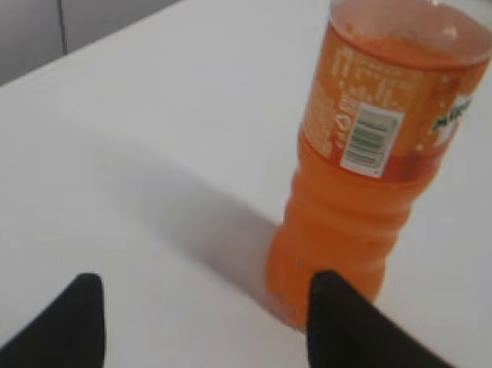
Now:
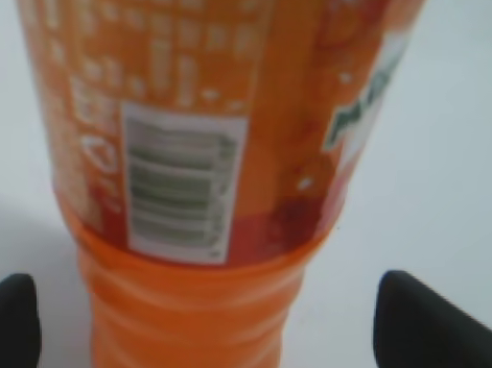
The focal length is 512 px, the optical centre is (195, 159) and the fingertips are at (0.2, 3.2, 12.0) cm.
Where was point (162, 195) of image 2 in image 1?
[363, 140]
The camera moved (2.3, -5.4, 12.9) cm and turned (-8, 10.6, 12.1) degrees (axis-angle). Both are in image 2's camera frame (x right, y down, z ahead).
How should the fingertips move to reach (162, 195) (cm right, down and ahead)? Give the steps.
In image 1: (363, 140)
Lens distortion: small
Without the rotation = (363, 140) rotated by (8, -10.6, -12.1) degrees = (251, 46)
Parallax in y = 46 - 195 = -149 px
Pixels from centre = 46 - 159 = -113 px
Depth = (focal length * move down - pixels from centre * move ahead) / parallax = (512 * (-5.4) - (-113) * 12.9) / (-149) = (-2764.8 - (-1457.7)) / (-149) = -1307.1 / (-149) = 8.8 cm
Right of the camera = (x - centre x) * depth / focal length = (162 - 195) * 8.8 / 512 = -0.6 cm
Down from the camera = (y - centre y) * depth / focal length = (195 - 159) * 8.8 / 512 = 0.6 cm
From the fingertips = (right, down, depth) - fingertips = (-0.6, 0.6, 8.8) - (0.2, 3.2, 12.0) = (-0.8, -2.6, -3.2) cm
If I closed now, would that point be between the fingertips? no
